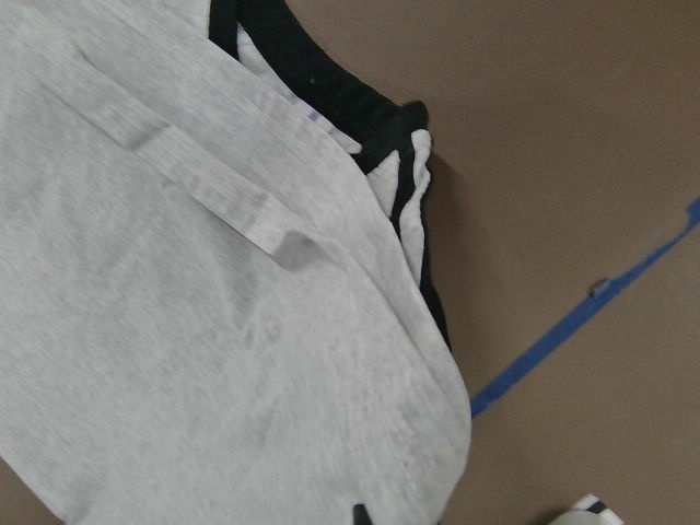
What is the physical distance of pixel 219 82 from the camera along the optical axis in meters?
0.302

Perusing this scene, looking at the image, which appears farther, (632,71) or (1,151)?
(1,151)

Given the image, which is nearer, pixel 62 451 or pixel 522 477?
pixel 522 477

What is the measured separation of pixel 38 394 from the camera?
359 millimetres

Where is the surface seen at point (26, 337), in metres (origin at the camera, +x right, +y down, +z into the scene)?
(-0.228, 0.054, 0.354)

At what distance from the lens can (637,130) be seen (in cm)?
26.4

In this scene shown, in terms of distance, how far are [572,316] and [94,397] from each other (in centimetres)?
31.5

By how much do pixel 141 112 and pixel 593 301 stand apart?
0.289m

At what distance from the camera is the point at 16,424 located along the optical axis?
0.367 meters

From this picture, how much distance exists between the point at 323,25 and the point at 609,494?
1.032 feet

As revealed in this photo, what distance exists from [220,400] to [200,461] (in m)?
0.044

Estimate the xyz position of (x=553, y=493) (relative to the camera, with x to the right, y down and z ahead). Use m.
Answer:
(0.118, 0.136, 0.295)

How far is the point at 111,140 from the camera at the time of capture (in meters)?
0.320

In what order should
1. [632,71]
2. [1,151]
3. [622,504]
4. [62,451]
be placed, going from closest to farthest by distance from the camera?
[632,71]
[622,504]
[1,151]
[62,451]

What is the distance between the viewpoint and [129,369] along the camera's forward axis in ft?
1.117

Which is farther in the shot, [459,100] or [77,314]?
[77,314]

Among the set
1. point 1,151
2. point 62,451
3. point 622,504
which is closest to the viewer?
point 622,504

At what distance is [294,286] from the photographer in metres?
0.301

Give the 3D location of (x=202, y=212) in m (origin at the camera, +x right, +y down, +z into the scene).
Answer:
(-0.092, -0.030, 0.313)

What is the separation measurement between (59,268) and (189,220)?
0.104 m

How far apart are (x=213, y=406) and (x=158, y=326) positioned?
0.064 m

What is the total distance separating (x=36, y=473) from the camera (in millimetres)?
369

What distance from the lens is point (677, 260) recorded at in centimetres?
26.7
